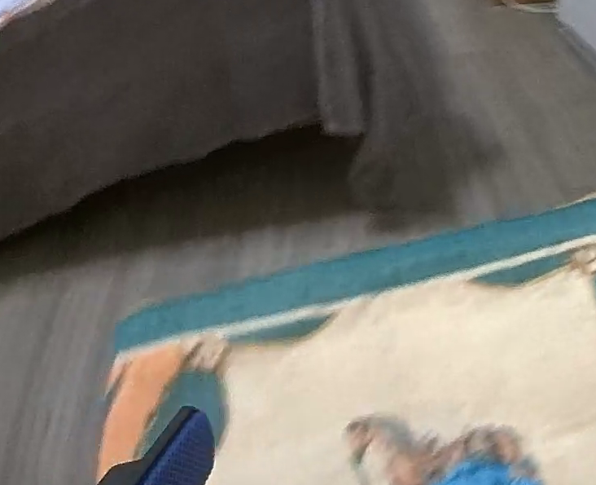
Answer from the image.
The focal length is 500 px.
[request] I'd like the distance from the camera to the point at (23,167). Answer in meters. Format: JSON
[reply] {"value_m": 0.878}
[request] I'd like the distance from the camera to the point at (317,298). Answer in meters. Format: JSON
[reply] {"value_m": 0.401}
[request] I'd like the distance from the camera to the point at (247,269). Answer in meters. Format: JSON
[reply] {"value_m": 0.804}
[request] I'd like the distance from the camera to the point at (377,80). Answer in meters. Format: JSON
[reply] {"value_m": 0.724}
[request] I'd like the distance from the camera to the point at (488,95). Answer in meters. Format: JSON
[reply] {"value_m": 0.996}
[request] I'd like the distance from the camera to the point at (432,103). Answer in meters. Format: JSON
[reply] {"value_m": 1.025}
